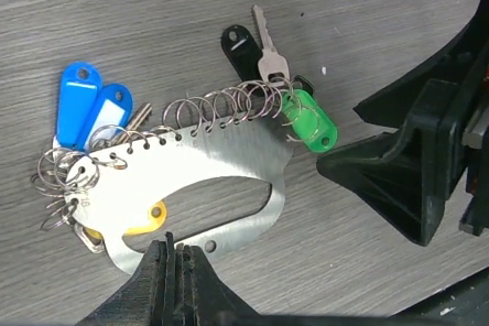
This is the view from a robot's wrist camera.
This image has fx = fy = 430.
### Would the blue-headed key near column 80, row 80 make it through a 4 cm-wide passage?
yep

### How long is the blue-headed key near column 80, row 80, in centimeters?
4.5

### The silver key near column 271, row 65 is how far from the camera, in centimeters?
27.7

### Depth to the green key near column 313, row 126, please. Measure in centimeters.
28.5

